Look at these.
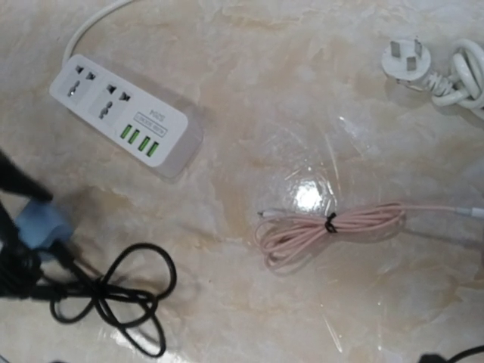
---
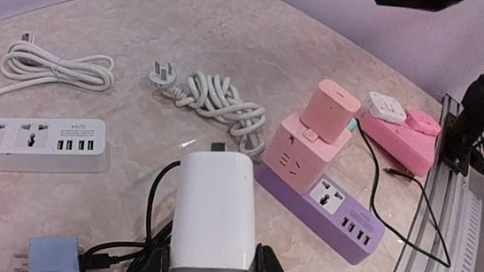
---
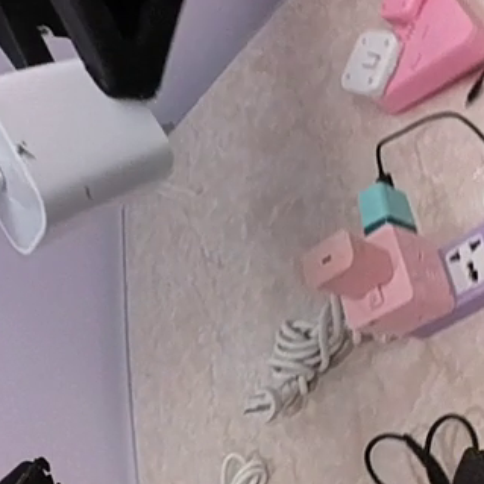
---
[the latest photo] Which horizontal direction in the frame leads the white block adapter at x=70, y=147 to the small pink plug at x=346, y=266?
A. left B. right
B. right
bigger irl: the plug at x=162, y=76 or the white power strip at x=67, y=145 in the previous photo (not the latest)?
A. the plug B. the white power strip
B. the white power strip
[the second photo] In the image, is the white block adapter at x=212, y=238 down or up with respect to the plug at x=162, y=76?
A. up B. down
B. down
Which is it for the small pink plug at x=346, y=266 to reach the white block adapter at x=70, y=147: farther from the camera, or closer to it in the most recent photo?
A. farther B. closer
B. closer
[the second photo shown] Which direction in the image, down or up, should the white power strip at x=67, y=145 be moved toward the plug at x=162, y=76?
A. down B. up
B. up
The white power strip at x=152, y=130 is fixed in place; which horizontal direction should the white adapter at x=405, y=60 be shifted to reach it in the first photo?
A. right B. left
B. left
